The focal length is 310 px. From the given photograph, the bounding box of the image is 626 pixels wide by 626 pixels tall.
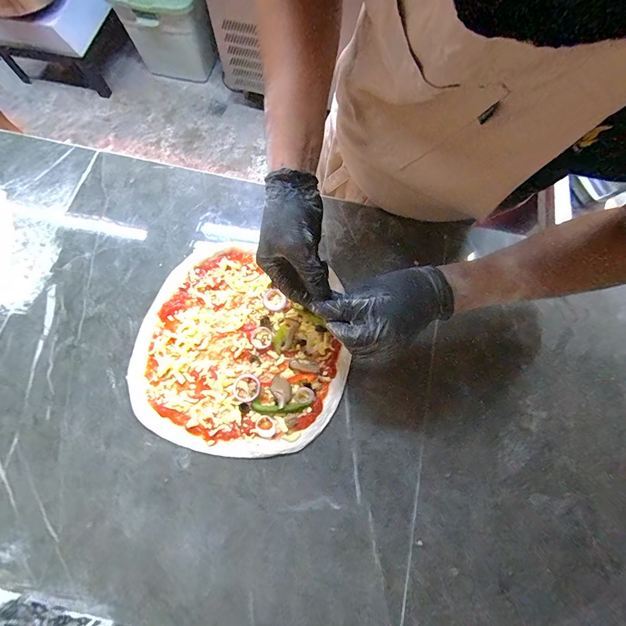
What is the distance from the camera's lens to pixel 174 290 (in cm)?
45.0

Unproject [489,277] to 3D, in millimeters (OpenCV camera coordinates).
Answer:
(194, -39, 345)

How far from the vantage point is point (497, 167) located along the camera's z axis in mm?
274

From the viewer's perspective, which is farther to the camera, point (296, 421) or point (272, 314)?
point (272, 314)

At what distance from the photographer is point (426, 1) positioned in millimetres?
191

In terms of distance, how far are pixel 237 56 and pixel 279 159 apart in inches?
64.63

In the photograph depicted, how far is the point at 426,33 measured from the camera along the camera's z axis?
20.1 cm

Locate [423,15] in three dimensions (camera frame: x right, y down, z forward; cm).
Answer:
(7.0, -18.8, 19.7)

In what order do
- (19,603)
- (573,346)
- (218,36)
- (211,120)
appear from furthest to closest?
1. (211,120)
2. (218,36)
3. (573,346)
4. (19,603)

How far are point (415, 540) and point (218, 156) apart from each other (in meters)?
1.820

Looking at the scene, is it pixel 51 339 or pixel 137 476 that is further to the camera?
pixel 51 339

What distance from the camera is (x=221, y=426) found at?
1.313 feet

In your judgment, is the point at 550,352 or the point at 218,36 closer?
the point at 550,352

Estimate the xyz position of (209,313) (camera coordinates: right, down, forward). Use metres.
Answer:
(-0.148, 0.000, 0.446)

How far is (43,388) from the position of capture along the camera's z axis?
417mm

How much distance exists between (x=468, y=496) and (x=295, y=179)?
0.435 meters

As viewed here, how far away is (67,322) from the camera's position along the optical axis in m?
0.445

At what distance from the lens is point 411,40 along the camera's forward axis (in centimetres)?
21.8

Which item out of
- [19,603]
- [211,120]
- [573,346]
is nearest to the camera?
[19,603]

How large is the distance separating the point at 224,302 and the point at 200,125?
67.66 inches

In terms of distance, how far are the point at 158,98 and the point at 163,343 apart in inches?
79.74

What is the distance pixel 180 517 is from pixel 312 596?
179 mm

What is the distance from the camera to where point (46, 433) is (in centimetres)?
40.1
